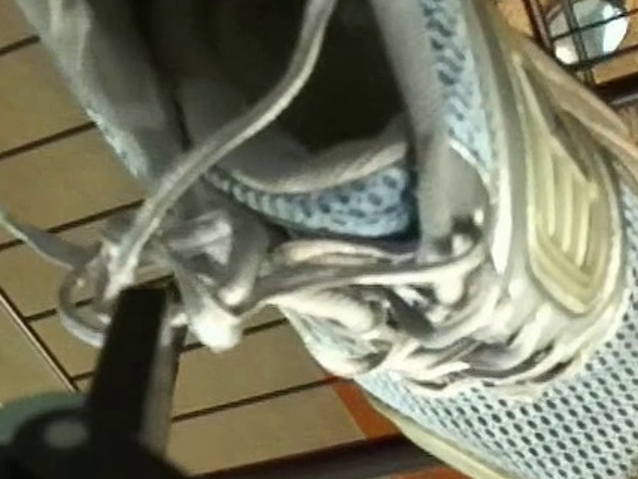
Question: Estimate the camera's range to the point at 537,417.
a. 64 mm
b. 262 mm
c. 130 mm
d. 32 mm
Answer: b

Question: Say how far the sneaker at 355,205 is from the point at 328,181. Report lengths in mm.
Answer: 6 mm.

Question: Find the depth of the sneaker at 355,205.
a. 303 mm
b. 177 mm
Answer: b

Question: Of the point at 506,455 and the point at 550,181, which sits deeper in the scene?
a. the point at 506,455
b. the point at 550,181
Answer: a

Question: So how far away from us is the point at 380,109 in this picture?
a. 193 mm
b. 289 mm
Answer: a

